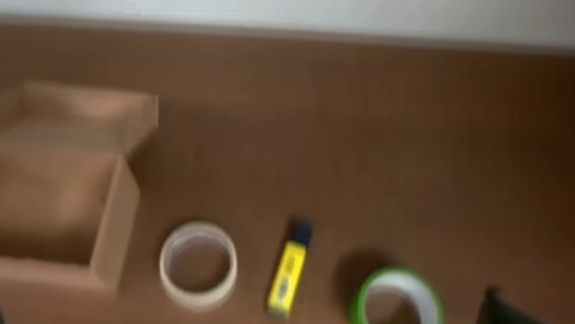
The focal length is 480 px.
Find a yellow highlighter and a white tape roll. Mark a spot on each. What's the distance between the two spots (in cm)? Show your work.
Yellow highlighter: at (285, 282), depth ≈ 55.1 cm
White tape roll: at (201, 301), depth ≈ 53.9 cm
Offset in the image plane ≈ 9.7 cm
Depth offset = 55.1 − 53.9 = 1.2 cm
Distance = √(offset in the image plane² + depth offset²) = √(9.7² + 1.2²) = 9.8 cm
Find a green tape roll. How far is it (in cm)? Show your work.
Location: (393, 279)
Edge pixels: (351, 315), (442, 315)
Span in pixels = 442 − 351 = 91 px
Real span ≈ 9.4 cm
Depth = focal length × real span ÷ span in pixels = 480 × 9.4 ÷ 91 = 49.6 cm
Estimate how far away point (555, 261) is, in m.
0.574
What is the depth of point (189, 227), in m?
0.577
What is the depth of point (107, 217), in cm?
50.7
